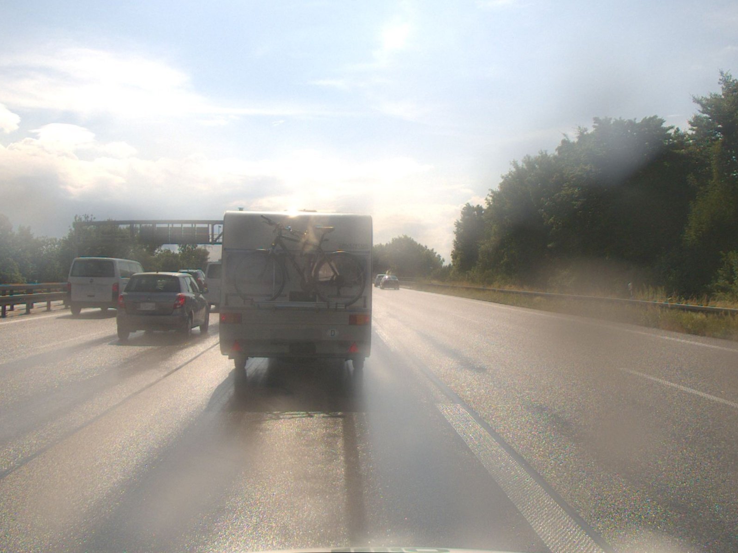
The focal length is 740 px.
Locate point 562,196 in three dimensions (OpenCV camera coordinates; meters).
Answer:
(10.44, -4.12, 40.31)

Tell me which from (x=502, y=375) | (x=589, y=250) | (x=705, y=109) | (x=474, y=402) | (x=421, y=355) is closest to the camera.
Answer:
(x=474, y=402)

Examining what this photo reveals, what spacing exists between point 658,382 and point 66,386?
8.40 metres

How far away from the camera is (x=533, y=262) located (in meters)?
51.9

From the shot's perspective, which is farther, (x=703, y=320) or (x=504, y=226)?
(x=504, y=226)

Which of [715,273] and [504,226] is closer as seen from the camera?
[715,273]

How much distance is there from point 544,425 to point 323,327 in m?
3.62

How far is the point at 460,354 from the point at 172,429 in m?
7.80

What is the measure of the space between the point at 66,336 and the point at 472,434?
13160 mm

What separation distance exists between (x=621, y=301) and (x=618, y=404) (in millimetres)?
20450

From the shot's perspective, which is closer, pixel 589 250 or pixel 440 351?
pixel 440 351

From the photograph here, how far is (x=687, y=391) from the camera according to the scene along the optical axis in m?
10.2

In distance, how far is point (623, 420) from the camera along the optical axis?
26.2 ft

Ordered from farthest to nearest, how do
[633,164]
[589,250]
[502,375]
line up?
[589,250] → [633,164] → [502,375]

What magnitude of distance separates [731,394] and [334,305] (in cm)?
533

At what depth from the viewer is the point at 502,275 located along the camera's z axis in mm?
59155

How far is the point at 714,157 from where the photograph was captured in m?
30.0

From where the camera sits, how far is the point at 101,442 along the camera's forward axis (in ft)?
21.7

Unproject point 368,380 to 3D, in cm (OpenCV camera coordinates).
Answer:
(-1, 139, 1039)

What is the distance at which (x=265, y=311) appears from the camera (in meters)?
10.2

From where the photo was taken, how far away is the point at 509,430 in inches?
294

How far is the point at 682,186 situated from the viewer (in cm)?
3284

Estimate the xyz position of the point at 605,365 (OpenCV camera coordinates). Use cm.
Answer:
(407, 146, 1293)
